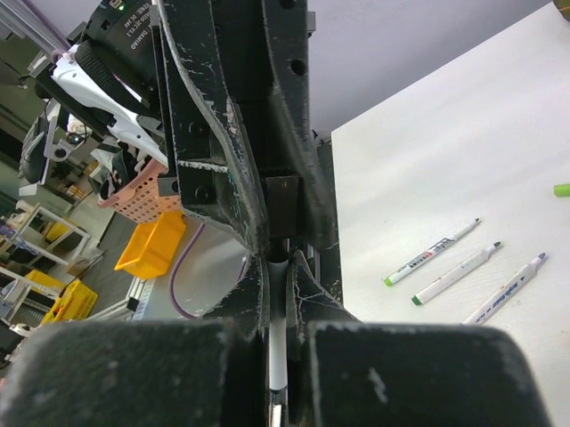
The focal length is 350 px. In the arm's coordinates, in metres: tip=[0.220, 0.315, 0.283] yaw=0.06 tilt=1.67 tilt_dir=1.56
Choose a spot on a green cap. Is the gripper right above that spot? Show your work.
Green cap: at (561, 190)
Going straight down, the gripper lands at: (280, 253)
Offset right in the picture: about 0.166 m
Offset up in the picture: about 0.179 m
Picture right, in the arm's axes = (cos(yaw), sin(yaw)) = (cos(0.06), sin(0.06)) = (0.998, 0.060)
Picture up, in the arm's axes = (-sin(yaw), cos(yaw)) = (-0.060, 0.998)
Move = offset right * picture right + offset up * picture up = 0.166 * (0.998, 0.060) + 0.179 * (-0.060, 0.998) = (0.155, 0.189) m
Target = tip + move = (0.220, 0.315) + (0.155, 0.189) = (0.375, 0.504) m
Distance to move = sqrt(0.155^2 + 0.189^2) = 0.244 m
Lined up (within 0.02 m)? 0.244 >= 0.02, so no
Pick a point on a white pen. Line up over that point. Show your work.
White pen: at (479, 257)
Going straight down, the gripper lands at: (280, 253)
Offset right in the picture: about 0.067 m
Offset up in the picture: about 0.141 m
Picture right, in the arm's axes = (cos(yaw), sin(yaw)) = (cos(0.06), sin(0.06)) = (0.998, 0.060)
Picture up, in the arm's axes = (-sin(yaw), cos(yaw)) = (-0.060, 0.998)
Move = offset right * picture right + offset up * picture up = 0.067 * (0.998, 0.060) + 0.141 * (-0.060, 0.998) = (0.058, 0.145) m
Target = tip + move = (0.220, 0.315) + (0.058, 0.145) = (0.278, 0.460) m
Distance to move = sqrt(0.058^2 + 0.145^2) = 0.156 m
Lined up before moving (within 0.02 m)? 0.156 >= 0.02, so no
